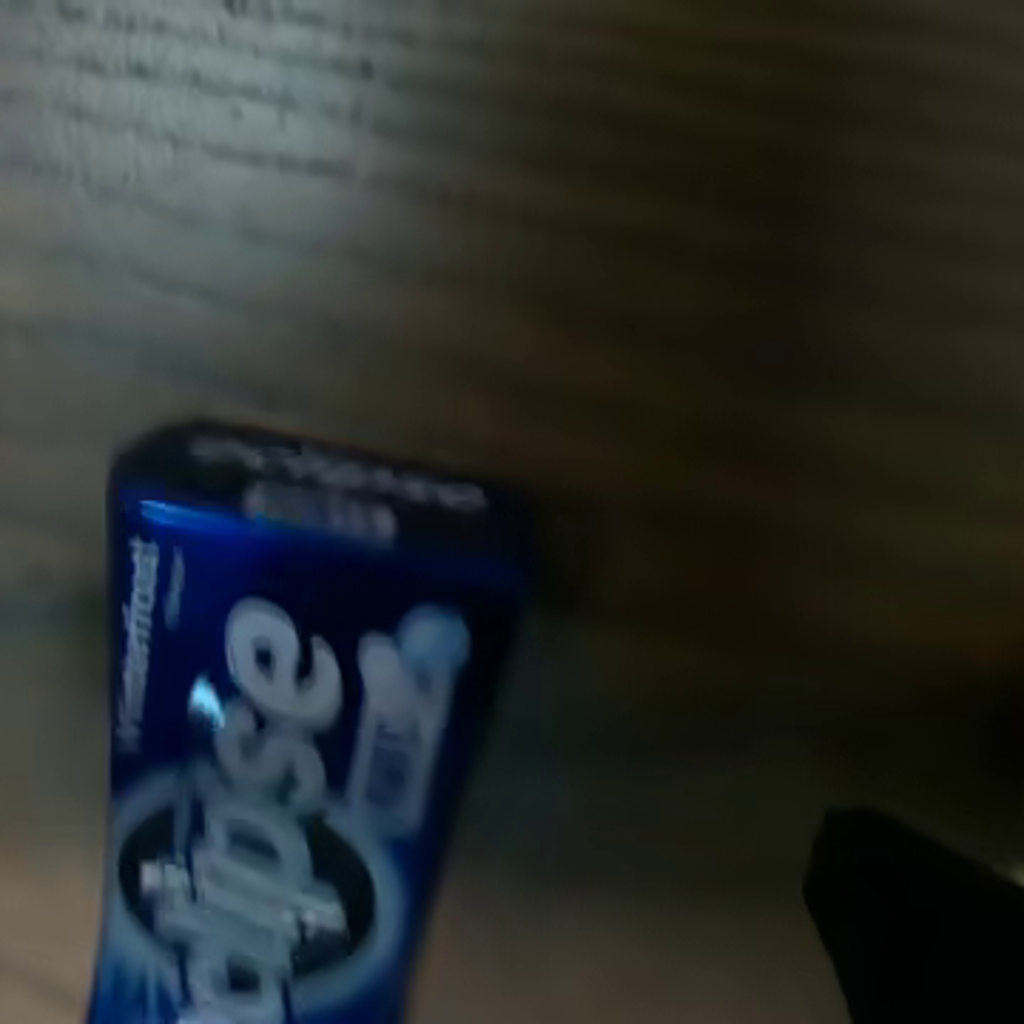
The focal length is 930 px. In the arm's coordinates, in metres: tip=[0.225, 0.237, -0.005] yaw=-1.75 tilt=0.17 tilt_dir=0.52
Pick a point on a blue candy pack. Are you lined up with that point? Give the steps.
Blue candy pack: at (308, 743)
Going straight down, the gripper lands at: (390, 806)
Error right in the image ≈ -0.008 m
Error up in the image ≈ 0.014 m
Image right, in the arm's axes = (cos(yaw), sin(yaw)) = (cos(-1.75), sin(-1.75)) = (-0.178, -0.984)
Image up, in the arm's axes = (-sin(yaw), cos(yaw)) = (0.984, -0.178)
Move = error right × image right + error up × image up = -0.008 × (-0.178, -0.984) + 0.014 × (0.984, -0.178) = (0.015, 0.005) m
Goal = tip + move = (0.225, 0.237) + (0.015, 0.005) = (0.240, 0.242) m
Distance to move = √(0.015² + 0.005²) = 0.016 m
Lined up (within 0.02 m)? 0.016 < 0.02, so yes
